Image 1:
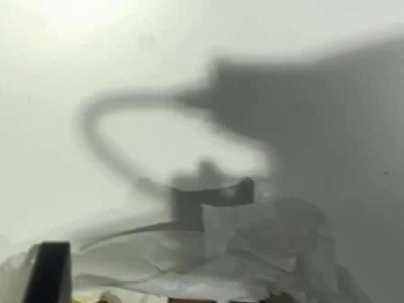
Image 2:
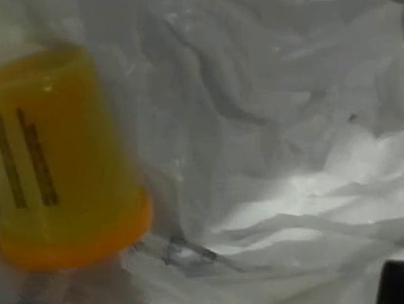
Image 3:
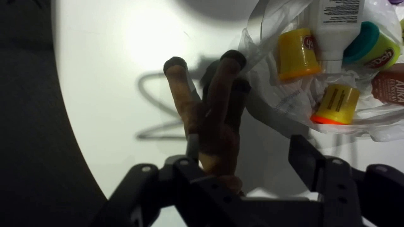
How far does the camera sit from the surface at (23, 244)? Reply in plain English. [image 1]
The estimated depth of the surface at (23, 244) from the camera is 0.484 metres.
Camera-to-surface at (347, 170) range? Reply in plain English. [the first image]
The z-distance from the camera to the surface at (347, 170) is 0.483 metres.
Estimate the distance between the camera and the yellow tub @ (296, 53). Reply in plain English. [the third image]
The camera sees the yellow tub @ (296, 53) at a depth of 0.283 metres.
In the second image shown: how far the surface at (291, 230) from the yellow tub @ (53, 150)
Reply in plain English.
The straight-line distance between the surface at (291, 230) and the yellow tub @ (53, 150) is 0.097 metres.
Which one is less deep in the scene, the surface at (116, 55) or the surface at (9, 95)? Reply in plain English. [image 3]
From the camera's viewpoint, the closer of the surface at (116, 55) and the surface at (9, 95) is the surface at (116, 55).
